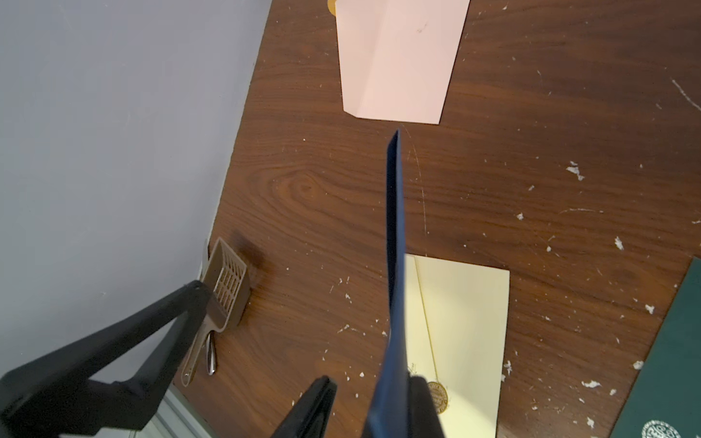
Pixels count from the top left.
depth difference (pixel (119, 19) farther than pixel (368, 257)) (cm): 11
real distance pixel (119, 19) to pixel (618, 79) (cm): 60
viewer distance to pixel (618, 79) (cm): 25
relative depth pixel (344, 233) wrt pixel (355, 423) (cm): 7
